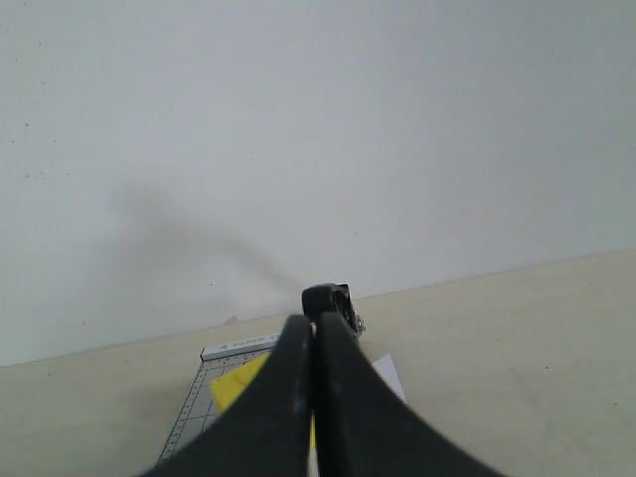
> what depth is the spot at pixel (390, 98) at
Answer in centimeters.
63cm.
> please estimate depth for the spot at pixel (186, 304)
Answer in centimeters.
74cm.
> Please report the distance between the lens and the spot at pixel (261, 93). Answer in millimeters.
638mm.
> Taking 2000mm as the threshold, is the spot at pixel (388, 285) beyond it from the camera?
No.
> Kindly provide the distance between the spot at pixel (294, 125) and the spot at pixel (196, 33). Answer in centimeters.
17cm.
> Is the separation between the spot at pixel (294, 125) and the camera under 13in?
No.
